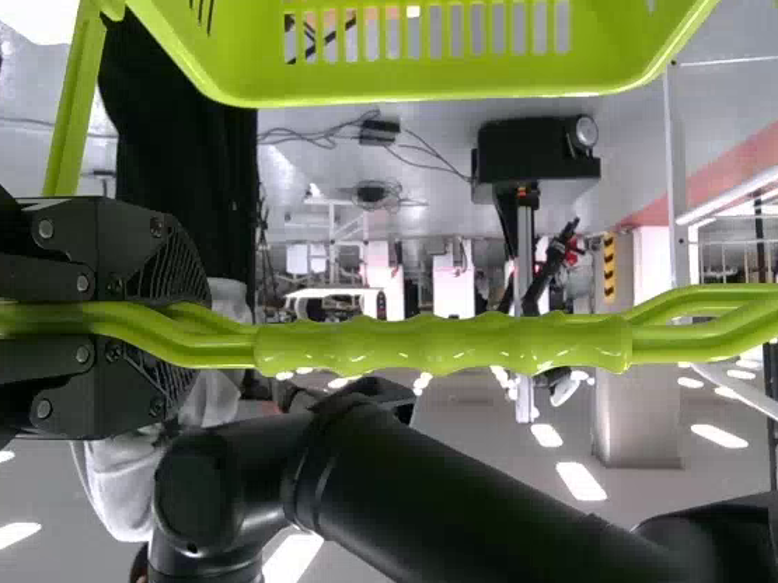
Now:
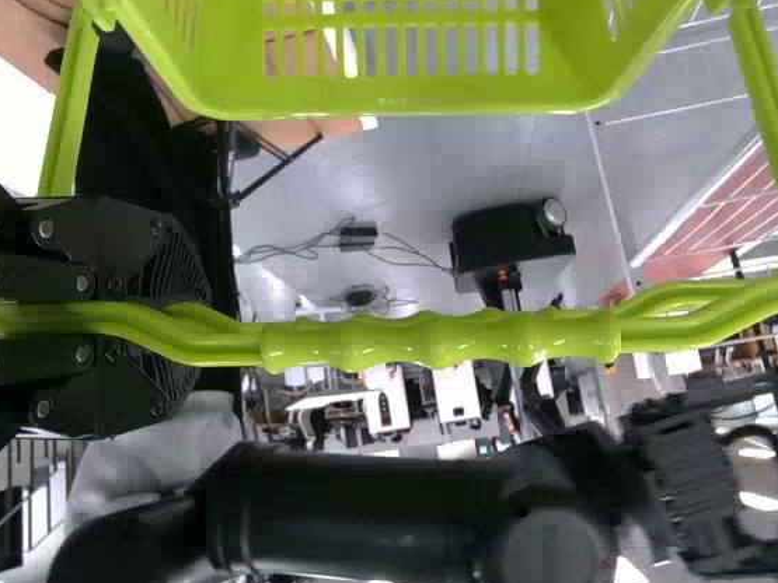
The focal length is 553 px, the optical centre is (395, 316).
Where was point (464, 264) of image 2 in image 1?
[484, 175]
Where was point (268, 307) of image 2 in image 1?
[277, 191]
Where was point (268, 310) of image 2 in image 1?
[276, 194]
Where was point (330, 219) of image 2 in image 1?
[353, 109]
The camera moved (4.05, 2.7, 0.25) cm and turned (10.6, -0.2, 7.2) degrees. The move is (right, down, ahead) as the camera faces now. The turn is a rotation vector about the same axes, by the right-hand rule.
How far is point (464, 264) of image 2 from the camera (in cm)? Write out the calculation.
Match in image 1: (484, 175)
Lens distortion: small
Corrected for the turn = (484, 175) rotated by (-10.6, 0.2, -7.2) degrees = (472, 270)
Parallax in x = 472 - 464 = 8 px, too small to triangulate
Estimated depth ~ 270.1 cm
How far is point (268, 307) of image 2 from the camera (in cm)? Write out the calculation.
Match in image 1: (277, 191)
Lens distortion: small
Corrected for the turn = (277, 191) rotated by (-10.6, 0.2, -7.2) degrees = (273, 310)
Parallax in x = 273 - 268 = 5 px, too small to triangulate
Estimated depth ~ 407.8 cm
